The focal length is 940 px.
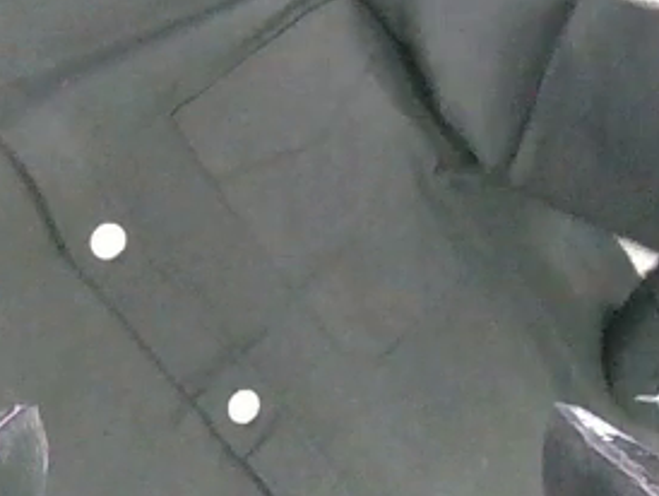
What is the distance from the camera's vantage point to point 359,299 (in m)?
0.396

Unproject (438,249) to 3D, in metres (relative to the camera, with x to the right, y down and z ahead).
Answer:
(0.048, 0.001, 0.420)

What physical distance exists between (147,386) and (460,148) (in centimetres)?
18.4

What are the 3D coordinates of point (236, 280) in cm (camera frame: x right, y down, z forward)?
(-3.7, 1.3, 37.1)

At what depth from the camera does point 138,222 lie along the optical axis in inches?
13.97

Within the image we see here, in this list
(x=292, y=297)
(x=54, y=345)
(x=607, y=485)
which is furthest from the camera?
(x=292, y=297)

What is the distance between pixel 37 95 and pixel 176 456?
143mm

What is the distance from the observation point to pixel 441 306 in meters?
0.416

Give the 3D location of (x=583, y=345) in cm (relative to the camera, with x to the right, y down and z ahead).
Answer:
(12.0, 4.7, 44.9)

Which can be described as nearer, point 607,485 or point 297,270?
point 607,485

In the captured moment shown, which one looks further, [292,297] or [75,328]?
[292,297]

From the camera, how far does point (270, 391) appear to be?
369 mm

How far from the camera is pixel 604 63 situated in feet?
1.358

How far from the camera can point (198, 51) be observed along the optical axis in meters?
0.378

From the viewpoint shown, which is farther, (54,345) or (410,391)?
(410,391)

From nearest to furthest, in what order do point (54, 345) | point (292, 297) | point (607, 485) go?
point (607, 485), point (54, 345), point (292, 297)

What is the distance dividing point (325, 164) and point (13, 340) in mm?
149

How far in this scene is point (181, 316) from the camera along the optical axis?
35.7cm

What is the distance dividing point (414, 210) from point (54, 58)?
165 millimetres

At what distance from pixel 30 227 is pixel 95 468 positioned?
3.54 inches

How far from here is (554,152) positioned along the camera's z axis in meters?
0.430

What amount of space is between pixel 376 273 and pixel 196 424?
0.103 metres

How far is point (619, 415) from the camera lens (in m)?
0.444
